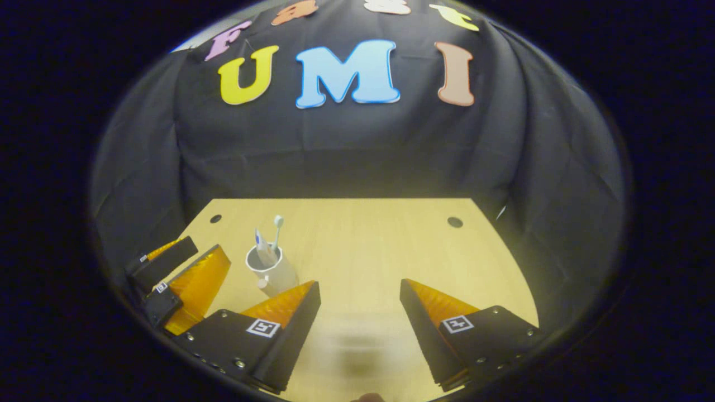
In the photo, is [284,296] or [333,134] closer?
[284,296]

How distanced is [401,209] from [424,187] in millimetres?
130

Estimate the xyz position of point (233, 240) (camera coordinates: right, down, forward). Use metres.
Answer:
(-0.441, 0.138, 0.513)

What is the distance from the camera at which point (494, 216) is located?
2.237 ft

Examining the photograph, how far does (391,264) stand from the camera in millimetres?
448

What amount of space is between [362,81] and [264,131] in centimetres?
41.3

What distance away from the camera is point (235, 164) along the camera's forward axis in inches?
25.38

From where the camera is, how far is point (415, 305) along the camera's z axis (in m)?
0.110

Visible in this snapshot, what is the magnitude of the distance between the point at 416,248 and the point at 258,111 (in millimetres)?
784

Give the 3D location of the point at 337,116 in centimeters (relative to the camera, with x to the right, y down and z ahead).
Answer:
(-6.8, -33.7, 52.6)

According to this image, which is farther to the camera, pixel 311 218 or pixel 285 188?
pixel 285 188

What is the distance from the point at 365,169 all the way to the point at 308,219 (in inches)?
11.12

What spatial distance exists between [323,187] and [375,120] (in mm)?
342

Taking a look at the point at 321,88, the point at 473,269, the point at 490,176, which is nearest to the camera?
the point at 473,269

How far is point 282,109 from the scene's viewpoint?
523mm

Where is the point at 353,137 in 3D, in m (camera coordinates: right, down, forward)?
(-0.014, -0.261, 0.562)

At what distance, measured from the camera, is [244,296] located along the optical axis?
13.52 inches

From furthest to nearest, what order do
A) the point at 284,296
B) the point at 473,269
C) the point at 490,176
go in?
the point at 490,176 → the point at 473,269 → the point at 284,296

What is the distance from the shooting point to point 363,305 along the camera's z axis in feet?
1.146

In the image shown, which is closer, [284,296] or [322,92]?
[284,296]

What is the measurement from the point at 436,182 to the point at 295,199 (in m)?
0.569

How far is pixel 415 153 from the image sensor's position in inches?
22.65

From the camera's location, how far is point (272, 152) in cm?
61.3
